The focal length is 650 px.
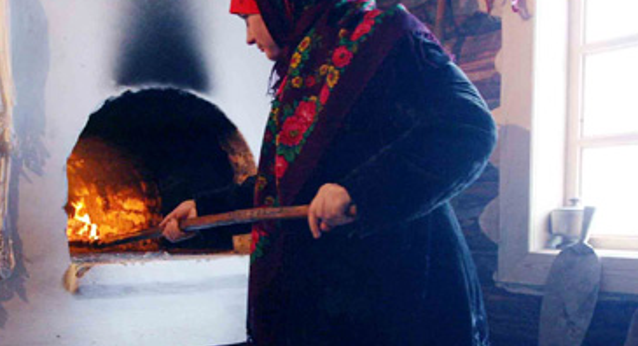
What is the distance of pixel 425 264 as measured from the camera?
1.42 m

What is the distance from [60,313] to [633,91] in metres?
2.11

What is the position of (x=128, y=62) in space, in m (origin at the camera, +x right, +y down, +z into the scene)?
(-0.68, -0.40, 2.28)

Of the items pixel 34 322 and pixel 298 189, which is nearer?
pixel 298 189

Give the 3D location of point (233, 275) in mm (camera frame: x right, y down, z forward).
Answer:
(-336, 400, 2500)

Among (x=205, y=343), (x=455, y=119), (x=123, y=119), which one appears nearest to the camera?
(x=455, y=119)

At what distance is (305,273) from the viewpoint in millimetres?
1425

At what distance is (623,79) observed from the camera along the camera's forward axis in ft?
8.08

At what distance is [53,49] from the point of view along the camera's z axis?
82.3 inches

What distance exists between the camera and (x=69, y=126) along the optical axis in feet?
6.92

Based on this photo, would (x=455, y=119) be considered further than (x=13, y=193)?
No

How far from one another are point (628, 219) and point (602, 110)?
0.41m

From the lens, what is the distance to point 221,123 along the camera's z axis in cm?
271

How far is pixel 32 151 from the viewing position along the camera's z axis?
2.02 m

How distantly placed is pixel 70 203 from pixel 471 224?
69.2 inches

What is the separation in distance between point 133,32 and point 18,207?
751 millimetres

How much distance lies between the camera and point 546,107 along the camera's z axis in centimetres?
249

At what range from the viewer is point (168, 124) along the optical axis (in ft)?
9.74

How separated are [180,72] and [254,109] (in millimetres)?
363

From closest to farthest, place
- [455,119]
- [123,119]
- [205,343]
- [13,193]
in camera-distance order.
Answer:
[455,119] < [13,193] < [205,343] < [123,119]

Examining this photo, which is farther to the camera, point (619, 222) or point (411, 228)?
point (619, 222)

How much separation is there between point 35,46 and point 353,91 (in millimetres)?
1213

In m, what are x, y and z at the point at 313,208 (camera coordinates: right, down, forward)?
(-0.01, 0.07, 1.31)
